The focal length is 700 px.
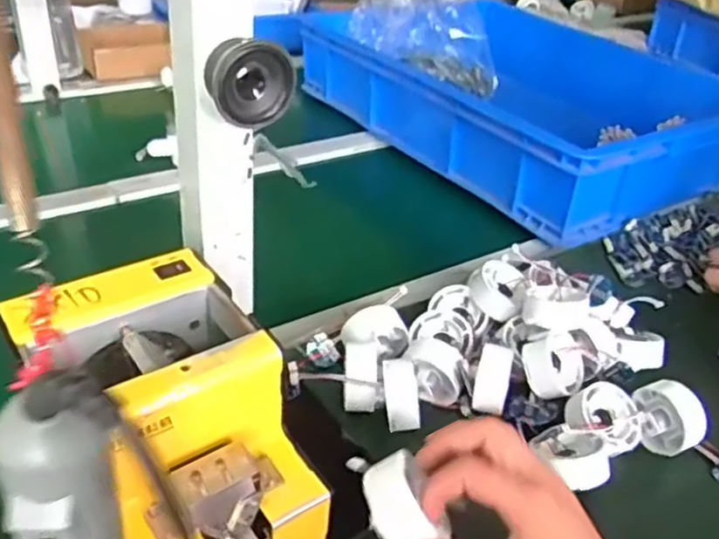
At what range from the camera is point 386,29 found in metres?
1.088

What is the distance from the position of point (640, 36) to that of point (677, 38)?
0.110 m

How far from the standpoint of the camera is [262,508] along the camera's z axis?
39.0 cm

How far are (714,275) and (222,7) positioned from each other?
1.795 ft

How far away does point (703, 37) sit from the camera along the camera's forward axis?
1346 mm

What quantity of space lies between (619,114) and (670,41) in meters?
0.481

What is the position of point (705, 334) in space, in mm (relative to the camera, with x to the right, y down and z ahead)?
(338, 63, 674)

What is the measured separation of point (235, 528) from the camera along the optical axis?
1.249ft

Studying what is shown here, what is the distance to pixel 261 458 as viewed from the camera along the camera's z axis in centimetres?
40.9

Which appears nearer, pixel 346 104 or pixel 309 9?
pixel 346 104

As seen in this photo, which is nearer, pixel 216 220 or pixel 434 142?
pixel 216 220

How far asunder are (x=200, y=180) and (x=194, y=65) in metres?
0.080

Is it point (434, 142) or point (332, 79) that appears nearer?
point (434, 142)

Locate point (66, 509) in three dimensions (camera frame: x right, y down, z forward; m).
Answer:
(-0.086, 0.071, 0.208)

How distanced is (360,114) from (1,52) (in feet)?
2.876

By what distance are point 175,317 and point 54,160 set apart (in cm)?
75.7

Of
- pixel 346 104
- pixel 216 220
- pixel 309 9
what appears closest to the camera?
pixel 216 220

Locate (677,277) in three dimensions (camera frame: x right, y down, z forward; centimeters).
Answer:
(34.5, 0.9, 74.9)

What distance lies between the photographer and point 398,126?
962mm

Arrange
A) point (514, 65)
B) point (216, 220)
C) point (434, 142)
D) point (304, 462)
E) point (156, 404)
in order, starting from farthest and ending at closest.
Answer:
point (514, 65) → point (434, 142) → point (216, 220) → point (304, 462) → point (156, 404)

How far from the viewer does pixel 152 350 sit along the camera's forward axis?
0.430 meters

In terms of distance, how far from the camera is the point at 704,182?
0.951m

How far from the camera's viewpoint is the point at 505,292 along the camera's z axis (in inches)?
24.52
